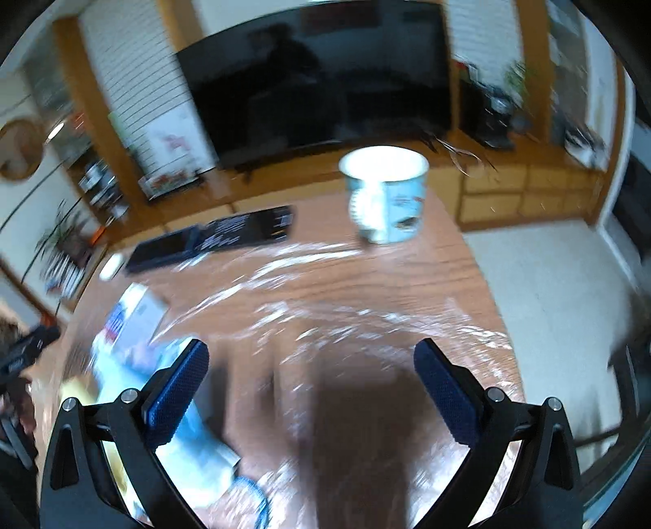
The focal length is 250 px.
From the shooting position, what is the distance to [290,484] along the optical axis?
0.460 ft

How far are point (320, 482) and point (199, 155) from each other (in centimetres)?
169.7

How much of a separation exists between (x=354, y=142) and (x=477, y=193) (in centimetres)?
69.5

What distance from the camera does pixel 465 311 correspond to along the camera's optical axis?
19.8cm

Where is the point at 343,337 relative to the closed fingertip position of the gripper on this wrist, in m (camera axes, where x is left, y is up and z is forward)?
(-0.025, -0.019, 0.085)

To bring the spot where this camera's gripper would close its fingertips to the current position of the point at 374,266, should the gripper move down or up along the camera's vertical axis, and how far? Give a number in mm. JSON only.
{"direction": "up", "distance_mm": 44}

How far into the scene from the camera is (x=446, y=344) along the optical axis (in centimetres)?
18.5

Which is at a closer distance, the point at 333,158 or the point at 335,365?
the point at 335,365

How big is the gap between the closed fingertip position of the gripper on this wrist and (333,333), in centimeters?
9.3

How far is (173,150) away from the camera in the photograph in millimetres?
1317

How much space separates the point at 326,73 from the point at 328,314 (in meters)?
1.06

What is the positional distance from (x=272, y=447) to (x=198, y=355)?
12.3 centimetres

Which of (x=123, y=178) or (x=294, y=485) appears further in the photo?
(x=123, y=178)

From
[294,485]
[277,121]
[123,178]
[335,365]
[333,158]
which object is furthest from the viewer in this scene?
[123,178]

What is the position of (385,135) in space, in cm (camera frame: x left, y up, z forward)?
(-35.0, 67.0, 104.3)

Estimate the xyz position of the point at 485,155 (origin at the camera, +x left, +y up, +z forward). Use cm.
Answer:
(-84.7, 58.2, 91.5)

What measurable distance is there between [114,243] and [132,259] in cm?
137.3

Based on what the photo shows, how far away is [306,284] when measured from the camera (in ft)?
0.86

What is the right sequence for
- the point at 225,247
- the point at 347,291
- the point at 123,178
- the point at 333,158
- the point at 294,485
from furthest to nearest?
the point at 123,178 → the point at 333,158 → the point at 225,247 → the point at 347,291 → the point at 294,485

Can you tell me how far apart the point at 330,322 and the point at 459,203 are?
1.23 meters

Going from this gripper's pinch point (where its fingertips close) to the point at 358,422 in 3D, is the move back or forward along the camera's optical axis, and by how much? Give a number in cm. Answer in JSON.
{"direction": "forward", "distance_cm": 3.5}

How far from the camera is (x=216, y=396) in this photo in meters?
0.20

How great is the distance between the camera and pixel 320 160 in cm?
111.4

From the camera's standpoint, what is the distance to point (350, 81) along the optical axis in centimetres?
83.8

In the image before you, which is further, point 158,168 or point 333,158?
point 158,168

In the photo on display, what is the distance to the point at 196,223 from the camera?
115.1 centimetres

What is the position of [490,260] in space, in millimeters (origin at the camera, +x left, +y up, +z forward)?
(-961, 72, 1110)
